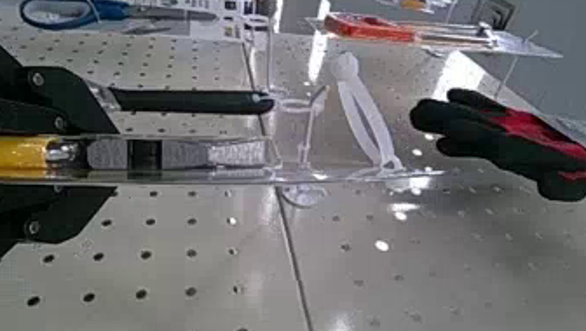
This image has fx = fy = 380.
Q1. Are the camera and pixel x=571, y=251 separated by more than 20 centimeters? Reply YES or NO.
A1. YES

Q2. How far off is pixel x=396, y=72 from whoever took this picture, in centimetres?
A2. 56

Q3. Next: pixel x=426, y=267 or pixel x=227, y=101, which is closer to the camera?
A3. pixel x=227, y=101

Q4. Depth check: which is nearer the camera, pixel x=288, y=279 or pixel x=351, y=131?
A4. pixel x=288, y=279

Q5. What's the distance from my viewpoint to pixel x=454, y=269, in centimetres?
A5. 28

